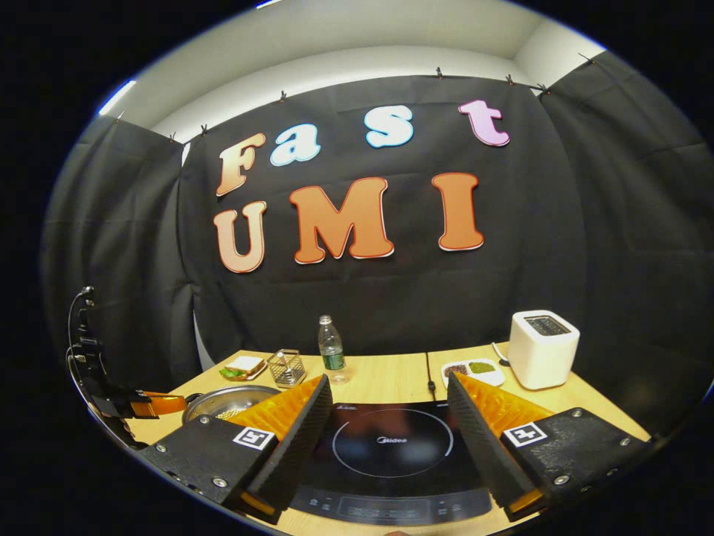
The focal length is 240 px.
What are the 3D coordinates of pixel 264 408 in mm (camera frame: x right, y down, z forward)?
(-52, 82, 97)

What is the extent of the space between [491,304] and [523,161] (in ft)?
2.122

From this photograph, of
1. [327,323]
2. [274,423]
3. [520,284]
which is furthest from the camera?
[520,284]

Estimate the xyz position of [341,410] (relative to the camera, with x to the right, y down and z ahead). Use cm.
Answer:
(-4.2, 33.5, 41.2)

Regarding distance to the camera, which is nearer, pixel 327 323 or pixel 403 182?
pixel 327 323

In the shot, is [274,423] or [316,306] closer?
[274,423]

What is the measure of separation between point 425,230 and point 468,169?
1.007ft

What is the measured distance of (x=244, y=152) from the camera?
0.854 meters

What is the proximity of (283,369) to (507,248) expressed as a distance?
2.789ft

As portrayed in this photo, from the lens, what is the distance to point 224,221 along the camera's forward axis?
88.2cm

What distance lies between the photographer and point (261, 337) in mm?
912

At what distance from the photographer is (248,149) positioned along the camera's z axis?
84.7 centimetres

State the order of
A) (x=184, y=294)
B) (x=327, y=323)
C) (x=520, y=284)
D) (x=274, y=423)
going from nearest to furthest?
1. (x=274, y=423)
2. (x=327, y=323)
3. (x=520, y=284)
4. (x=184, y=294)

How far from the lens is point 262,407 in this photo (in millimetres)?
97

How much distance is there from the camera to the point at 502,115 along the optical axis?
64.4 cm

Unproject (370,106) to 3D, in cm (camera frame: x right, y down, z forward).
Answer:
(2.7, -74.5, 74.9)

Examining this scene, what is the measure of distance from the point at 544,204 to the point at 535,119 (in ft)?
1.581

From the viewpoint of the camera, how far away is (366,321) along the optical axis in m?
0.824

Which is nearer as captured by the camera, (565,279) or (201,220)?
(565,279)

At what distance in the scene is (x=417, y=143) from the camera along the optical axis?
0.731 metres

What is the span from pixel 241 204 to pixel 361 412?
0.922m

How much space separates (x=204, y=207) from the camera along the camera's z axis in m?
0.904

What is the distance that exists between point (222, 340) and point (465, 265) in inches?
43.76
